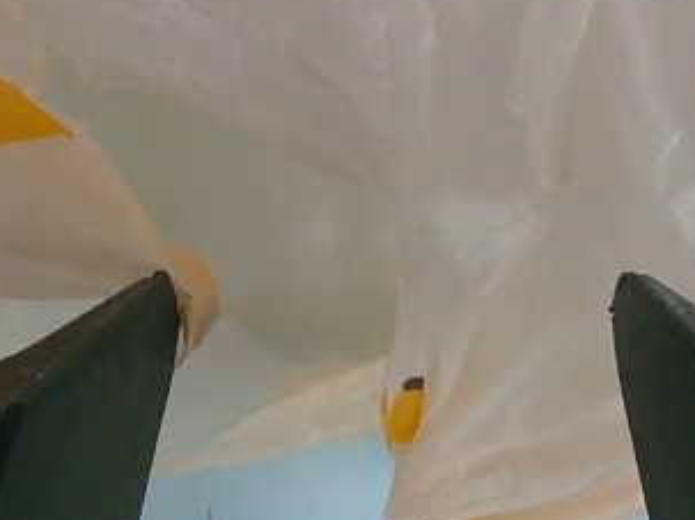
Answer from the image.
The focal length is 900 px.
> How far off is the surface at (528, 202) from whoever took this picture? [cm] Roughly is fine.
The camera is separated from the surface at (528, 202) by 17 centimeters.
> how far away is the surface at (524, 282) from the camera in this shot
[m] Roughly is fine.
The camera sees the surface at (524, 282) at a depth of 0.18 meters.
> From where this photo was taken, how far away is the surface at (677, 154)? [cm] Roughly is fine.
In camera coordinates, the surface at (677, 154) has a depth of 17 centimeters.
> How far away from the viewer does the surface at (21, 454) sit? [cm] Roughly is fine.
Seen from the camera, the surface at (21, 454) lies at a depth of 9 centimeters.
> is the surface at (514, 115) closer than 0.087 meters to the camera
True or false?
false
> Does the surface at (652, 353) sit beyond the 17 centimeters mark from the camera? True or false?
false
